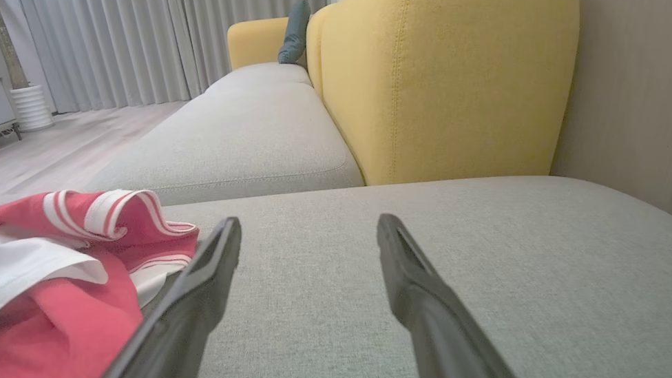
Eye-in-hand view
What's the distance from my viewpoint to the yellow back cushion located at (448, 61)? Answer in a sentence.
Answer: The yellow back cushion located at (448, 61) has a depth from the camera of 51 centimeters.
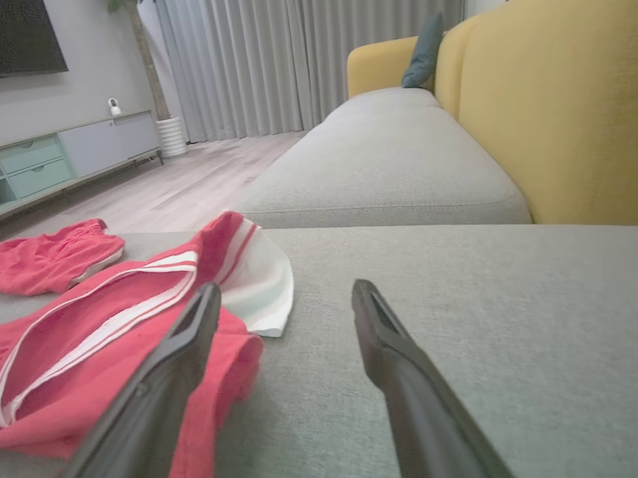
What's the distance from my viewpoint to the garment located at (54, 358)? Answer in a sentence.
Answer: The garment located at (54, 358) has a depth from the camera of 20 centimeters.
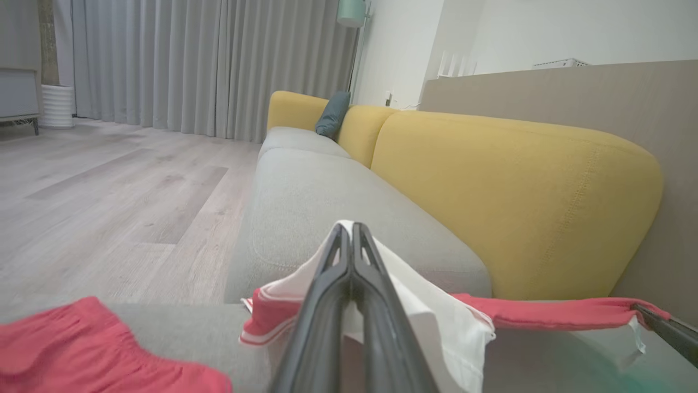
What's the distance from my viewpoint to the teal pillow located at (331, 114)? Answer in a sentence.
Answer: The teal pillow located at (331, 114) has a depth from the camera of 228 centimeters.
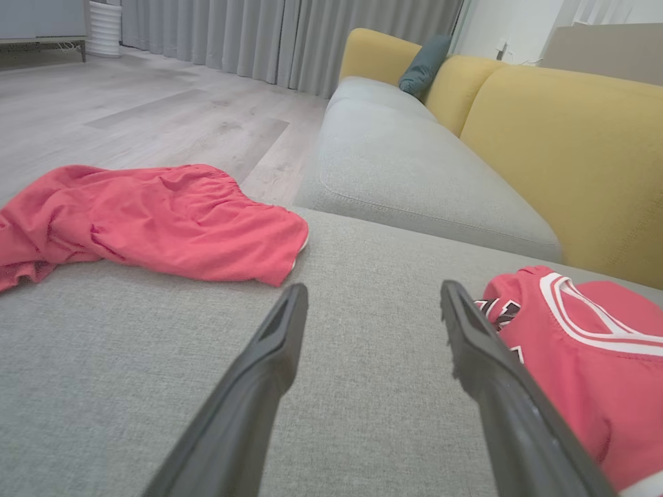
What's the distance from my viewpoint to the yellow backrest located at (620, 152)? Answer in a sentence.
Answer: The yellow backrest located at (620, 152) has a depth from the camera of 62 centimeters.
